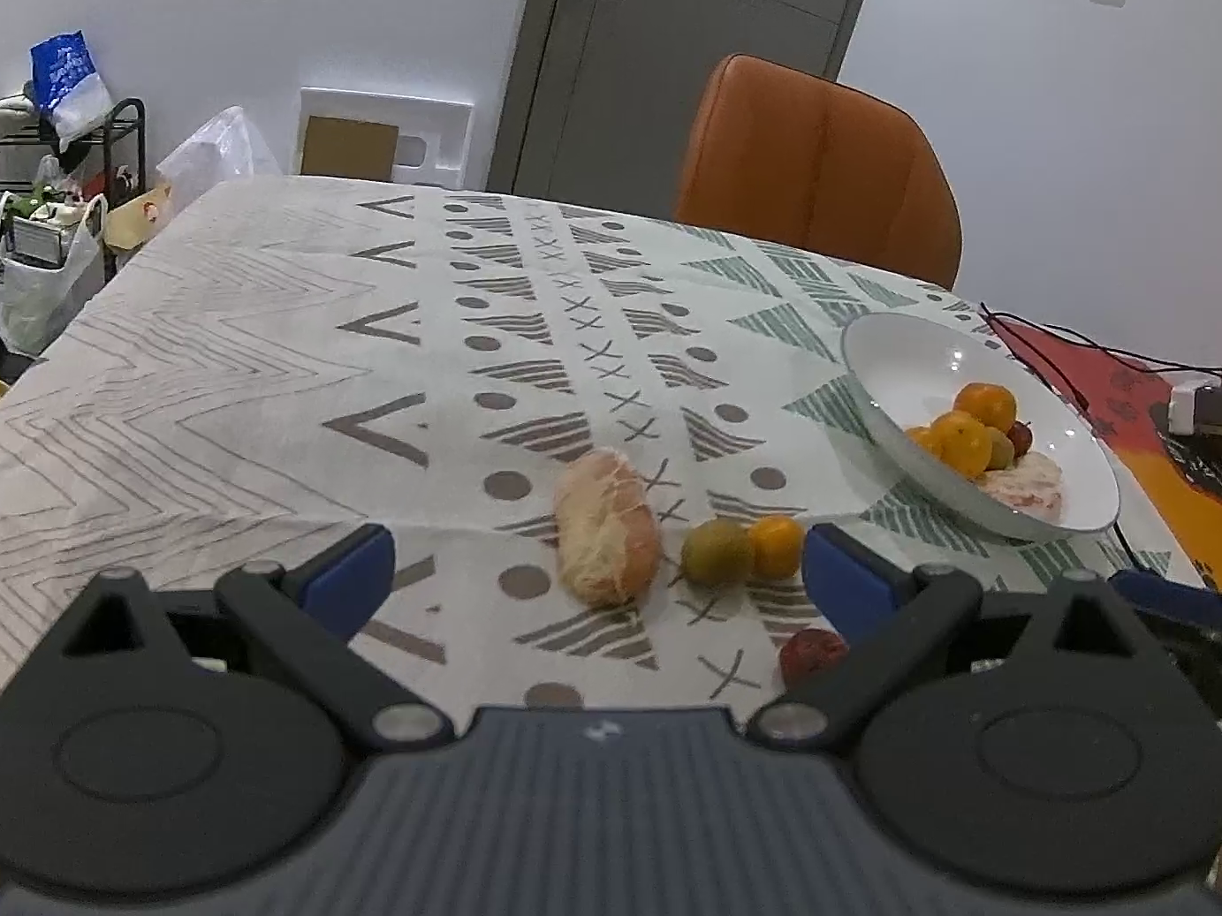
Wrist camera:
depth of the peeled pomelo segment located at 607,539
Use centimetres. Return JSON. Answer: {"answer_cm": 22.7}
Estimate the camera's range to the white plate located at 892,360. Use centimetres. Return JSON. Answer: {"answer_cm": 39.6}
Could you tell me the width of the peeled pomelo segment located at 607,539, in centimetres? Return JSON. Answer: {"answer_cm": 3.7}
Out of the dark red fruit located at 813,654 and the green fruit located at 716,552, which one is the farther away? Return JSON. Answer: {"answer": "green fruit"}
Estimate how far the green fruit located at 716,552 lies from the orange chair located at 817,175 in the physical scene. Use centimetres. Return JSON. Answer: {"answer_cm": 74.2}
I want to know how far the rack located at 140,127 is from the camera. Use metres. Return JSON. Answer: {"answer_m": 1.342}
